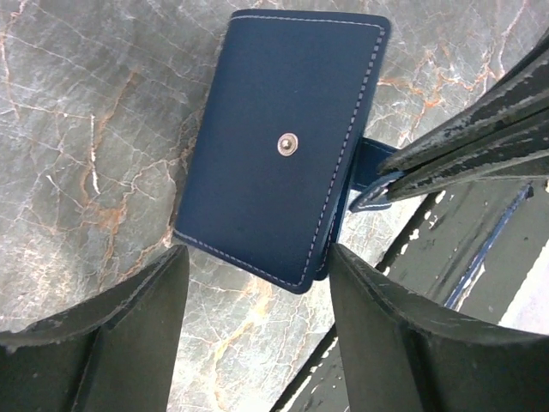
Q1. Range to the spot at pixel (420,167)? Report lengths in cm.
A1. 10.4

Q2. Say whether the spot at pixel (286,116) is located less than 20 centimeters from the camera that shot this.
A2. Yes.

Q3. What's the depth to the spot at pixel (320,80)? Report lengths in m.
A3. 0.137

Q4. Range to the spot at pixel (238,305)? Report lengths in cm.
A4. 19.6

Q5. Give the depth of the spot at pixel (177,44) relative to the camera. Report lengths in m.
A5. 0.174

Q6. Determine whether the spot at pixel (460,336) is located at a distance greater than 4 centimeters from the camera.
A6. Yes.

